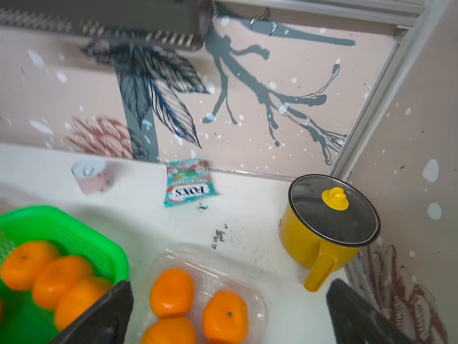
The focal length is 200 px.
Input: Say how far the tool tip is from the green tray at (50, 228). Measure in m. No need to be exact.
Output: 0.42 m
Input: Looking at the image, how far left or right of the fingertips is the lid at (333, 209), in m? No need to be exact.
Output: 0.19 m to the right
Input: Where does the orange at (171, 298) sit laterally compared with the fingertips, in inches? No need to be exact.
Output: 4 in to the left
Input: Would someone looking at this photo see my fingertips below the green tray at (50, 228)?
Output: yes
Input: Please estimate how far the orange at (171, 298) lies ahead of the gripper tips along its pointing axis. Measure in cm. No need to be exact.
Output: 14 cm
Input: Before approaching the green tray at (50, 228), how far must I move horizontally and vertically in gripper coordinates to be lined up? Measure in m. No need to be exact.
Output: 0.33 m to the left / 0.15 m down
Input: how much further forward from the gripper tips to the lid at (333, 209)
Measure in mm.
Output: 247 mm
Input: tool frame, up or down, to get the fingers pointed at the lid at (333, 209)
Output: down
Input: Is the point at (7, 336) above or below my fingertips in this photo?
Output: below
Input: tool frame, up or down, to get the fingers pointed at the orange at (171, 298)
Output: down
